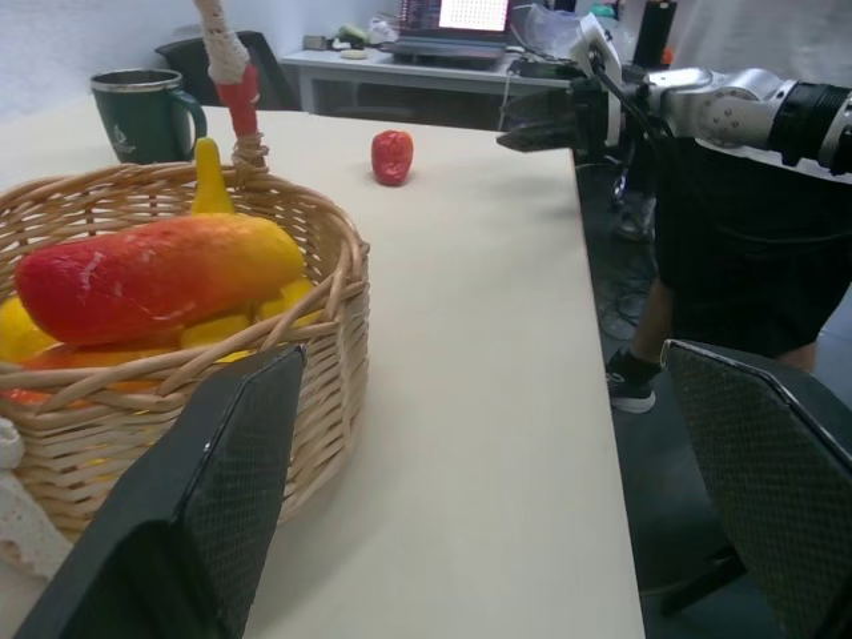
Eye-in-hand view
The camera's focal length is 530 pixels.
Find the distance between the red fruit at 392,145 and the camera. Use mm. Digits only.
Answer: 559
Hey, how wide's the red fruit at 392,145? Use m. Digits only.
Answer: 0.04
